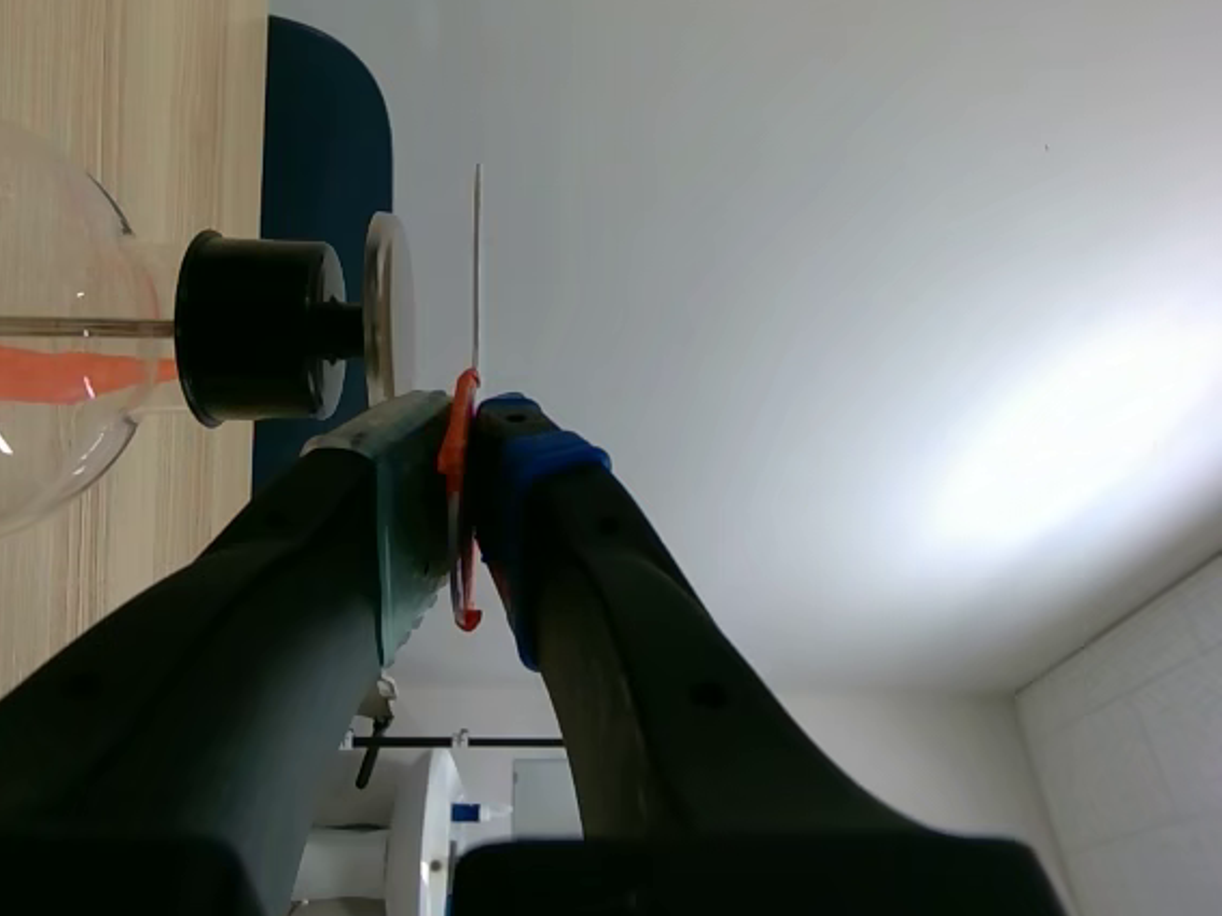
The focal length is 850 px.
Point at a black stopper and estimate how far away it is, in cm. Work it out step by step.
Location: (264, 330)
Edges: (269, 240), (269, 419)
Size in the image = 419 - 240 = 179 px
Real size ~ 3.6 cm
Depth = focal length * real size / size in the image = 850 * 3.6 / 179 = 17.1 cm
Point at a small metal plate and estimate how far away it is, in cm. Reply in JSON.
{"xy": [386, 309], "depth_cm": 15.7}
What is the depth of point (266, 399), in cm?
16.7
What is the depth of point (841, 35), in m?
1.066
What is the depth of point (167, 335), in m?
0.161
